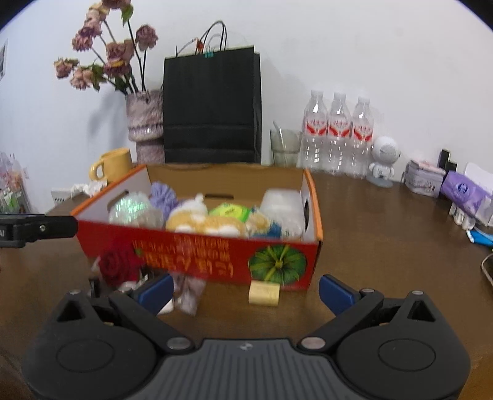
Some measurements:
Could you tell me whether the cream eraser block would fit into a gap 2 in wide? (Y/N)

Y

What depth would a depth sensor at the camera report for the purple cloth at <163, 199> in inches? Round it.

14 in

In this picture, how far from the camera is the cream eraser block in inches? Round it.

9 in

